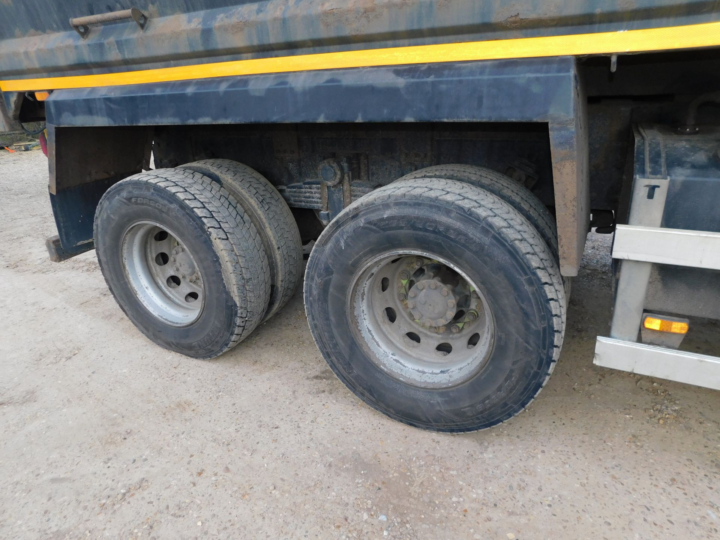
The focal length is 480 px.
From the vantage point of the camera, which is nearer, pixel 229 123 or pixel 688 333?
pixel 229 123

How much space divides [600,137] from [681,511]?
1743mm

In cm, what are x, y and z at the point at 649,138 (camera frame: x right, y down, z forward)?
(119, -54, 196)

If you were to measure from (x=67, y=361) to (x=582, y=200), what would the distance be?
331 cm

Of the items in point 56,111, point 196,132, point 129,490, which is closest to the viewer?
point 129,490

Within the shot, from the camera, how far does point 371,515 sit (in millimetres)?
2041

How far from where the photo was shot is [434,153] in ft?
8.61

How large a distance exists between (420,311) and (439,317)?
4.1 inches

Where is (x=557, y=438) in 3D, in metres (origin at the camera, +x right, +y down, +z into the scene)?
(0.99, 0.84, 2.37)

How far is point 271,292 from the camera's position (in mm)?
3092

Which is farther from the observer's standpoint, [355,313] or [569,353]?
[569,353]

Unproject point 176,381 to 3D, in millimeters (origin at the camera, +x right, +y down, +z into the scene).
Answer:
(-1147, 696, 2965)

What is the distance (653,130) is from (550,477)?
5.29 ft

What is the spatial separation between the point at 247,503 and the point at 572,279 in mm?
2696

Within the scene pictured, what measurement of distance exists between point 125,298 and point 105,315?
744 millimetres

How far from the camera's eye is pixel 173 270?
10.6 ft

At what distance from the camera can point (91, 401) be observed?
9.29ft

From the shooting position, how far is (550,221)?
94.4 inches

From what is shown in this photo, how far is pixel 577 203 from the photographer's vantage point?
71.7 inches

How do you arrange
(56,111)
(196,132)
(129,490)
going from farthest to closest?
(196,132) → (56,111) → (129,490)

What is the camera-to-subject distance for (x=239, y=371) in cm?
303

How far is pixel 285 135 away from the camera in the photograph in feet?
9.46
